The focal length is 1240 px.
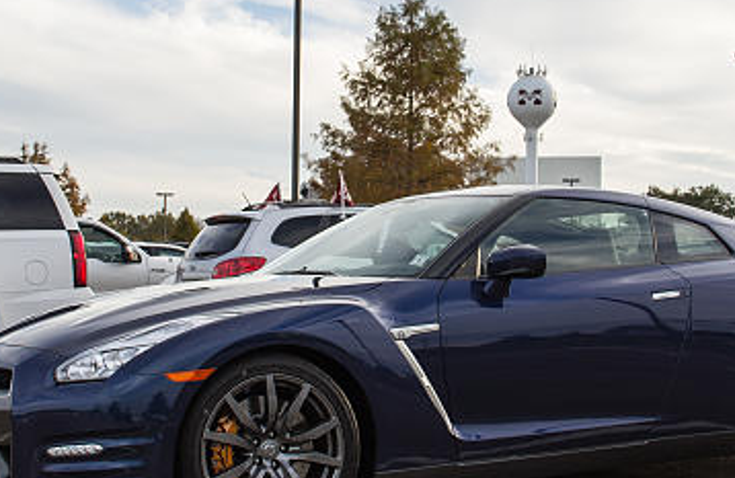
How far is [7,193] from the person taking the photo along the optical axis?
27.9 ft

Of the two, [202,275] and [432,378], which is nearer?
[432,378]

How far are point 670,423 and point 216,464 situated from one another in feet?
6.91

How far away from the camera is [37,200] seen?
28.2 feet

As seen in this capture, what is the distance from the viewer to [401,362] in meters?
4.81

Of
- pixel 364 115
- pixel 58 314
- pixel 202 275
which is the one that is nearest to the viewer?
pixel 58 314

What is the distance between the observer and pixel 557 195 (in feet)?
18.6

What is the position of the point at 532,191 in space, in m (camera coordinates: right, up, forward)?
(0.75, 0.21, 5.64)

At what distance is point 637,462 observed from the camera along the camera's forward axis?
5426 mm

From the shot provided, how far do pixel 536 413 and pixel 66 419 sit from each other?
189 centimetres

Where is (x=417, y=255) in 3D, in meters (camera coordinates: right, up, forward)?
(0.21, -0.07, 5.29)

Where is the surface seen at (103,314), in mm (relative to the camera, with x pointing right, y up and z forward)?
(-1031, -296, 4869)

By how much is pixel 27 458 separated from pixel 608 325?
244 centimetres

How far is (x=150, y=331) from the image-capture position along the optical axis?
4562 millimetres

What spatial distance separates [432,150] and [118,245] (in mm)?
18926

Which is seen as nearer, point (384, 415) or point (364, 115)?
point (384, 415)

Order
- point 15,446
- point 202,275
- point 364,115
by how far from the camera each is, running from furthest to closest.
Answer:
point 364,115, point 202,275, point 15,446

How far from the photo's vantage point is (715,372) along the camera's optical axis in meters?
5.61

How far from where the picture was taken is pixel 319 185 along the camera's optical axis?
36.5m

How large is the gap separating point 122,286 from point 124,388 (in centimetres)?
1362

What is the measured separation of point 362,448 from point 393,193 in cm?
2941

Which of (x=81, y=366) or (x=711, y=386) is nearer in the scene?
(x=81, y=366)

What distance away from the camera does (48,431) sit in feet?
14.4
